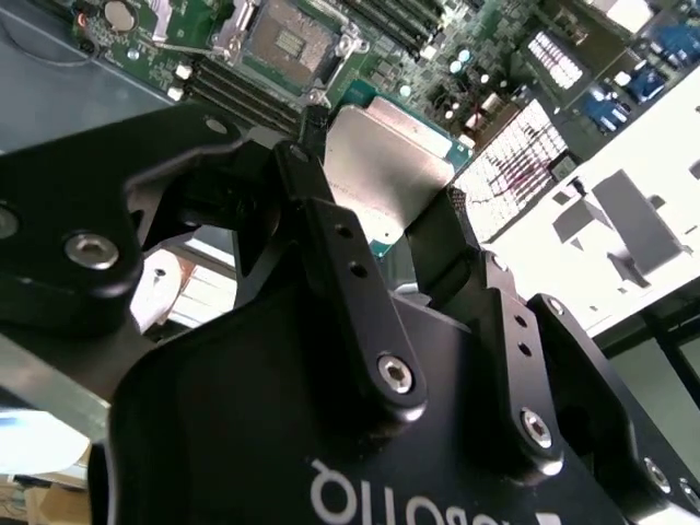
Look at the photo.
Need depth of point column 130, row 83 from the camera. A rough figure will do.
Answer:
Close to 34 cm.
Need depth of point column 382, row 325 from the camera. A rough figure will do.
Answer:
Close to 8 cm.
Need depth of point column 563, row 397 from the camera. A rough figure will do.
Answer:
Close to 11 cm.
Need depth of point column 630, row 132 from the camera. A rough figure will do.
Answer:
Close to 20 cm.
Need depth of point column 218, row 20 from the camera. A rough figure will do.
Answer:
Close to 31 cm.
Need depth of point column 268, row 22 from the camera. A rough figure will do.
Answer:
Close to 31 cm.
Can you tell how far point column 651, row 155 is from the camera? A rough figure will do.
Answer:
Somewhere near 39 cm.
